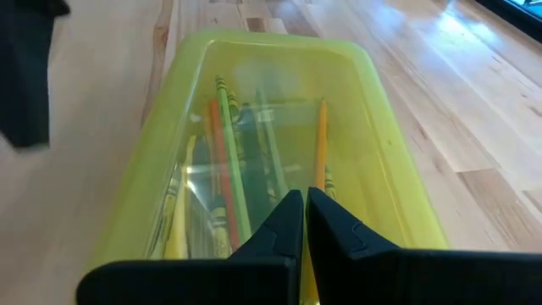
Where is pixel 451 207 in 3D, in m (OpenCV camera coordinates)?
(0.119, 0.036, 0.183)

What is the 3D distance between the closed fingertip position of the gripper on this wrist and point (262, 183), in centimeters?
5.9

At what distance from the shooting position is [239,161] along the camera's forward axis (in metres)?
0.17

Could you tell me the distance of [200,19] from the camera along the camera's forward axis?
30.9cm

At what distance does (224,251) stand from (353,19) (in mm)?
338

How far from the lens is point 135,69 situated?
0.24 metres

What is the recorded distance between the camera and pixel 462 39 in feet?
1.18

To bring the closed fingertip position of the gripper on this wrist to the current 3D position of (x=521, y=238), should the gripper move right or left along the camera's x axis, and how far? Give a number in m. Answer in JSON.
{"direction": "right", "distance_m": 0.147}

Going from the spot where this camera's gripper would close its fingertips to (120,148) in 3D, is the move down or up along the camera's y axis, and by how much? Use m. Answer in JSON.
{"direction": "up", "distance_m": 0.022}

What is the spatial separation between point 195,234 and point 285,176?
62 millimetres

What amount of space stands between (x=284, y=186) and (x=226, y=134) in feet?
0.17

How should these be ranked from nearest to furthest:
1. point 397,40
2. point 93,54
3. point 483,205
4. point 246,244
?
point 246,244
point 483,205
point 93,54
point 397,40

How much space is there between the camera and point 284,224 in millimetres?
73

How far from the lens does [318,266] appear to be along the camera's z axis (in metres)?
0.08

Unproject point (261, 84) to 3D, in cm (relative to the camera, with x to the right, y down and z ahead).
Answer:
(-1.1, -5.5, 21.6)

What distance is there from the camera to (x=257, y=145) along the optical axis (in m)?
0.18

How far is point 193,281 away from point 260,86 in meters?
0.19

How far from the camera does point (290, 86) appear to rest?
219 mm

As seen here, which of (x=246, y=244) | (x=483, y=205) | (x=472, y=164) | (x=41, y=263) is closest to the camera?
(x=246, y=244)

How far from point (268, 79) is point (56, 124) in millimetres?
155

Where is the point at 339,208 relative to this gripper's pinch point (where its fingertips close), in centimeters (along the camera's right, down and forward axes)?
(0.9, -0.2, -2.5)

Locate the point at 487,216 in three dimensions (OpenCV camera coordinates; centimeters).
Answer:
(14.2, 4.2, 18.2)

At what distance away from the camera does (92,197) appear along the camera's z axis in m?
0.16

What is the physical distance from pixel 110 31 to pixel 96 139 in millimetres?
147

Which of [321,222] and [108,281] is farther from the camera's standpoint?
[321,222]

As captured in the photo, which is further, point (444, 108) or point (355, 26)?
point (355, 26)
